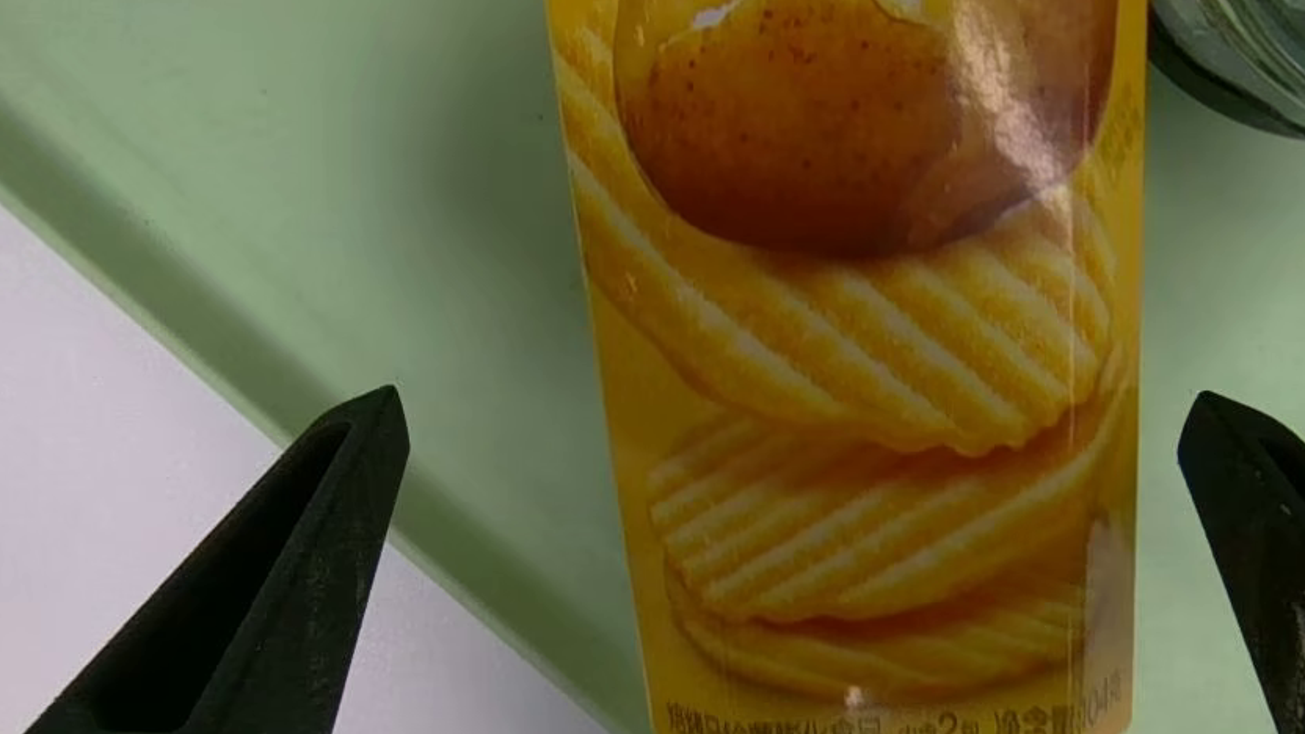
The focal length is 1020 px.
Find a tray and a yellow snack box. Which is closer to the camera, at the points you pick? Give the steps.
Tray: at (236, 85), depth ~ 15.8 cm
Yellow snack box: at (850, 66), depth ~ 9.5 cm
Compare the depths: 9.5 < 15.8
Answer: yellow snack box
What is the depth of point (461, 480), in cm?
17.6
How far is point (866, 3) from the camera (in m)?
0.093
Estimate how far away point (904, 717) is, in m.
0.117
